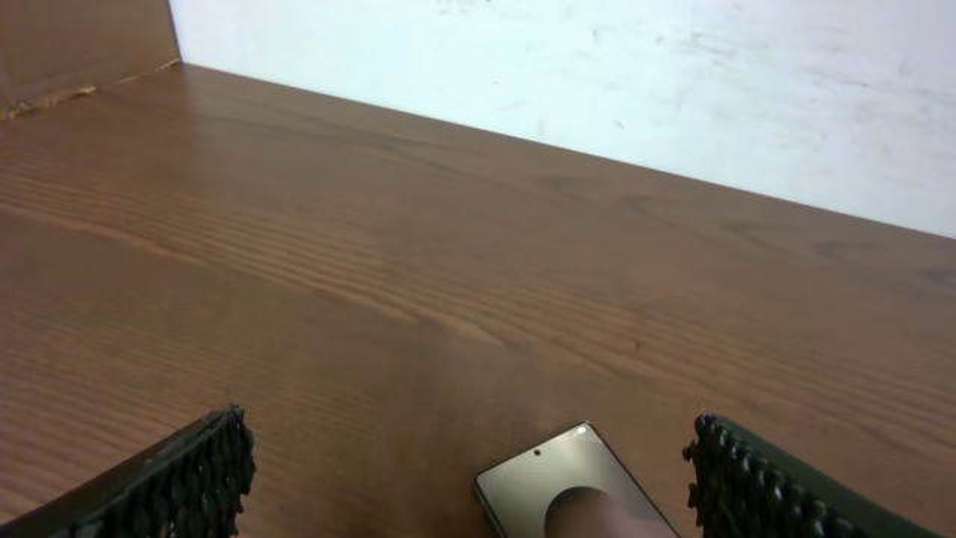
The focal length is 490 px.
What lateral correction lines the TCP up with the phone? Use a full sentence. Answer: Seen from the wrist camera, the phone is offset from the fingertips by 4.1 centimetres right.
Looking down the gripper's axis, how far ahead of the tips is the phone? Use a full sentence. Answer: Looking down the gripper's axis, the fingertips are behind the phone by 9.8 centimetres.
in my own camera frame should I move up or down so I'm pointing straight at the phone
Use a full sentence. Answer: To point right at the phone, the image-frame shift for the gripper is down.
